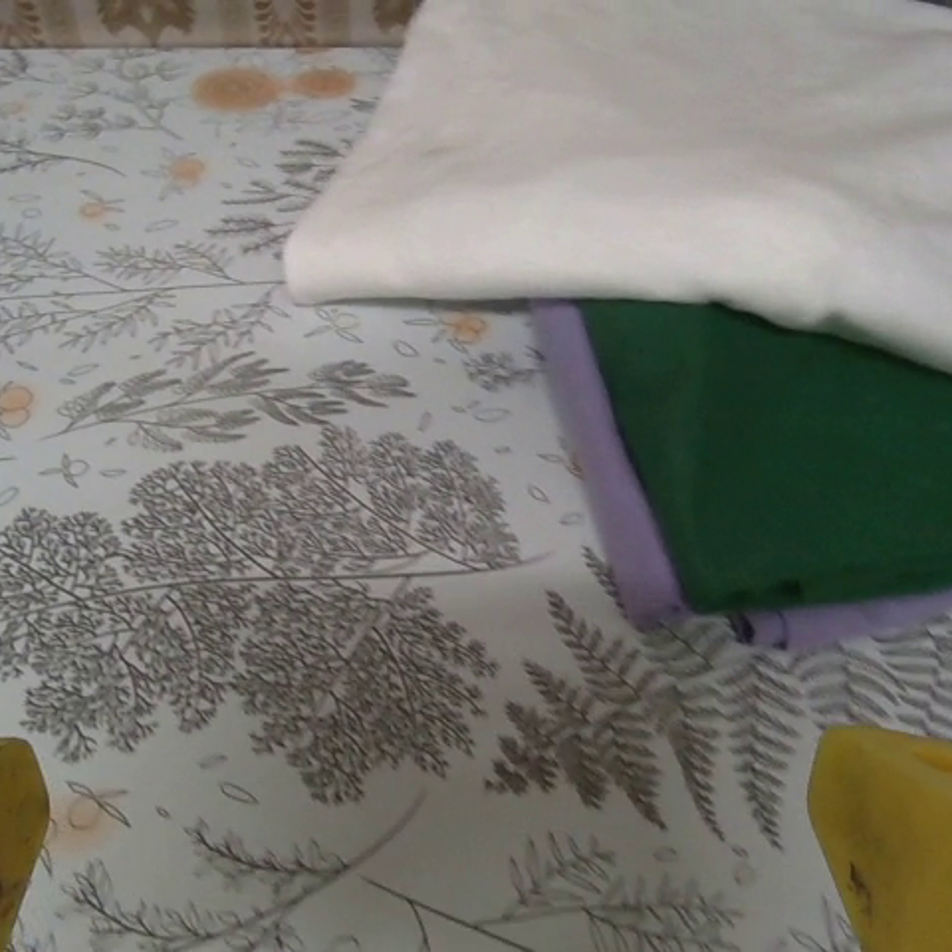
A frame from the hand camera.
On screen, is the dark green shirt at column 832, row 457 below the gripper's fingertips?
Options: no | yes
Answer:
no
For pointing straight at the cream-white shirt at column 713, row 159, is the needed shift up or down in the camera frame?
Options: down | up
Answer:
up
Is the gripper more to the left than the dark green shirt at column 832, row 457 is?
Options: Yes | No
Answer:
Yes
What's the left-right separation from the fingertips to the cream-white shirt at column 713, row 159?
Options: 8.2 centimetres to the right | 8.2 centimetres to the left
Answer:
8.2 centimetres to the right
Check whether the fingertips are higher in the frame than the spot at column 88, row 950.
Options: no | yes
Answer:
yes
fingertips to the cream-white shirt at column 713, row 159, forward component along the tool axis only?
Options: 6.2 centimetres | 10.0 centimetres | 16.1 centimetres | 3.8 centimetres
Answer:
16.1 centimetres
